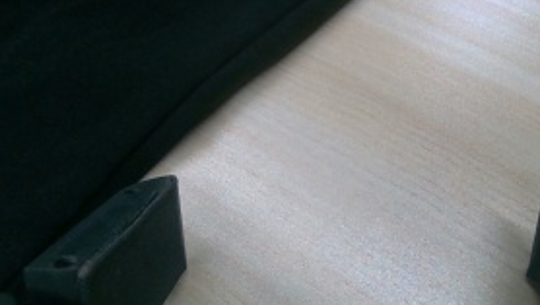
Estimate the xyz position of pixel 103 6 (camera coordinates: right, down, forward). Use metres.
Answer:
(-0.055, -0.049, 0.150)

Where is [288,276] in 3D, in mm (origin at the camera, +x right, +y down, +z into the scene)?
(5, 31, 105)

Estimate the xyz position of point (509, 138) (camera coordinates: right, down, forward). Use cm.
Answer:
(7.0, -0.4, 11.6)

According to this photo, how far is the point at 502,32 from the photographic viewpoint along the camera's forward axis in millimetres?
135

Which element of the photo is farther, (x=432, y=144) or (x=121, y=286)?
(x=432, y=144)

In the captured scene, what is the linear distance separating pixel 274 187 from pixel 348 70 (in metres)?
0.046

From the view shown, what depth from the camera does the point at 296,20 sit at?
0.144 meters

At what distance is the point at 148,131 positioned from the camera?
12.8 centimetres

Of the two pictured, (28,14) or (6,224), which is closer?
(6,224)

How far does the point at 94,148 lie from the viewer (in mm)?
109

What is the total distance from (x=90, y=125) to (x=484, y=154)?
0.111 metres

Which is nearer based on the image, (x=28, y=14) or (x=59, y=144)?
(x=59, y=144)

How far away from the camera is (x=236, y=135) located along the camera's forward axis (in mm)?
127

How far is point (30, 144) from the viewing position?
112 mm

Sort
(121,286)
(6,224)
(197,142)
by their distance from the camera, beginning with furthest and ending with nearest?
1. (197,142)
2. (6,224)
3. (121,286)

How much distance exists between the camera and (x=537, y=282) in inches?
3.70

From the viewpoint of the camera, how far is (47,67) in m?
0.132

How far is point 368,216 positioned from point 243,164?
38 millimetres

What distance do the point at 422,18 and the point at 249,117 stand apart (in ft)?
0.227

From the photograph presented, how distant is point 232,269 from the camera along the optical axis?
4.24 inches

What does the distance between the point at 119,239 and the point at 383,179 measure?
73mm

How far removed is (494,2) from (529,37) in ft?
0.061

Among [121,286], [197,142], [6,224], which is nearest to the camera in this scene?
[121,286]
